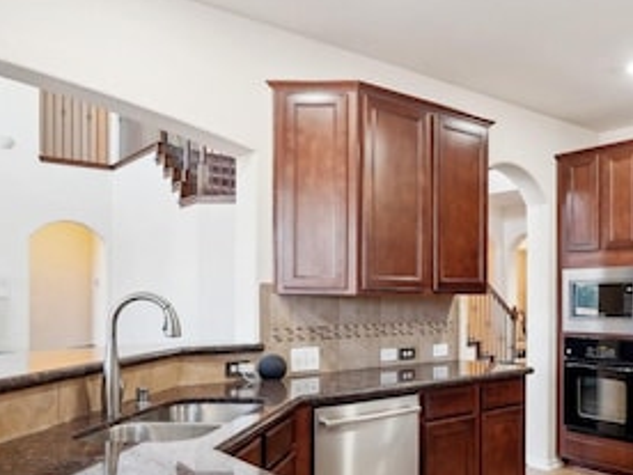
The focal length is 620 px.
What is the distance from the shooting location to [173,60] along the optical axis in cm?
322

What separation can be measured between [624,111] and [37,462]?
4420 mm

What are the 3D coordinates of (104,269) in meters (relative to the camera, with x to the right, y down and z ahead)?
(-2.71, 0.48, 9.24)

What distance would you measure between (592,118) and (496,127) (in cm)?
98

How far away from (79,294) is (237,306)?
286 inches

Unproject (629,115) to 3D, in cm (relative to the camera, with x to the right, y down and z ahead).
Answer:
(248, -97, 460)

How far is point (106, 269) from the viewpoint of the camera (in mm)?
9009

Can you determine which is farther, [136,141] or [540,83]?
[136,141]

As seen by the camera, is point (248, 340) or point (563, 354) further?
point (563, 354)

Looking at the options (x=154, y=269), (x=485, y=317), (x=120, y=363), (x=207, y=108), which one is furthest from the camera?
(x=485, y=317)

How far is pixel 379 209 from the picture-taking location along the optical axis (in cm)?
329

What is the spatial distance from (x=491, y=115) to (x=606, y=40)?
120 cm

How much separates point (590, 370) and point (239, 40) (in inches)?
126

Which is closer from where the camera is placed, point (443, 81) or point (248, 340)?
point (248, 340)

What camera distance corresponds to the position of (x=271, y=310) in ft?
11.2

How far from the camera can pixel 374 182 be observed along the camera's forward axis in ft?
10.8

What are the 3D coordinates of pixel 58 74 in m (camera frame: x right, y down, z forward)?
(-0.99, -0.64, 2.89)

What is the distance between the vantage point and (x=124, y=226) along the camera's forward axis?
8451 mm

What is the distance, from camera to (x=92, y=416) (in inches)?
91.2

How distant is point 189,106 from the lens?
128 inches

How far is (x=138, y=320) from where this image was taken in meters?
7.81

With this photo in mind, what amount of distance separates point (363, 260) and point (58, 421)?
5.11 feet

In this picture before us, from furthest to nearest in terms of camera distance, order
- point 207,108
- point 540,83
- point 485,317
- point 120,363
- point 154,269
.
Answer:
point 485,317 → point 154,269 → point 540,83 → point 207,108 → point 120,363
